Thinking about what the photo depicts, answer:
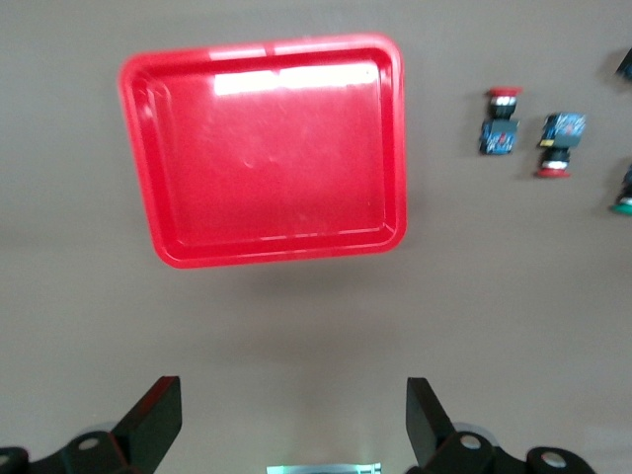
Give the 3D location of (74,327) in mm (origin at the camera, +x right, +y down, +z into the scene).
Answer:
(-373, 131, 578)

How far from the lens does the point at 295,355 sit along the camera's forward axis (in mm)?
599

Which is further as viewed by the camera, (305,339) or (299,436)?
(299,436)

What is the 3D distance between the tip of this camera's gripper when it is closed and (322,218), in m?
0.377

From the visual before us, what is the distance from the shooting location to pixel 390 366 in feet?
1.992

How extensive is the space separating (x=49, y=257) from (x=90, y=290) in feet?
0.234

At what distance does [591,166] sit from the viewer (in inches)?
20.26

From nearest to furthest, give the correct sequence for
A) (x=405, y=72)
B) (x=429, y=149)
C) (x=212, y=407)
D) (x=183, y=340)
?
(x=405, y=72), (x=429, y=149), (x=183, y=340), (x=212, y=407)

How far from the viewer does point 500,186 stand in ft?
1.712

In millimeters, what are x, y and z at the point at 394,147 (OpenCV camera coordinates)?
(95, -118, 480)

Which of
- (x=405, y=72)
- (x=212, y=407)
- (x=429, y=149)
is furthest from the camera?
(x=212, y=407)

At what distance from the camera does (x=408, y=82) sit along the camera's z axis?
47.6 cm

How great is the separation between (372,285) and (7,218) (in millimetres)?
519

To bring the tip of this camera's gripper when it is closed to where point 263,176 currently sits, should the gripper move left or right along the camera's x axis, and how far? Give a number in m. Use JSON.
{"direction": "left", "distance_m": 0.064}

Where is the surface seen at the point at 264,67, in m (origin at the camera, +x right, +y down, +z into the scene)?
(-0.067, -0.212, 0.464)

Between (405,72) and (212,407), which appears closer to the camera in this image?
(405,72)

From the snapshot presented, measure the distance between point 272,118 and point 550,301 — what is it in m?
0.491

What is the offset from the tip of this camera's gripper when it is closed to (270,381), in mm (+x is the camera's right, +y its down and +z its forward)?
(-68, 163, 448)

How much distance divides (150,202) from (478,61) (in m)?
0.447

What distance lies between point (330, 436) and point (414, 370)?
18.8 cm

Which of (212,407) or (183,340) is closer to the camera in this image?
(183,340)

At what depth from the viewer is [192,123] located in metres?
0.484

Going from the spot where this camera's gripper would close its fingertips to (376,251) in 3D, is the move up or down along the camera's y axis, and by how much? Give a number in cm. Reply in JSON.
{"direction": "up", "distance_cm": 4.9}

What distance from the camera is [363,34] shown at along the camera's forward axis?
45.6cm

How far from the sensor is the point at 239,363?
603 mm

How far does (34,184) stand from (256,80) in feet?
1.082

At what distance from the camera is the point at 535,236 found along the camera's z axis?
54.6 cm
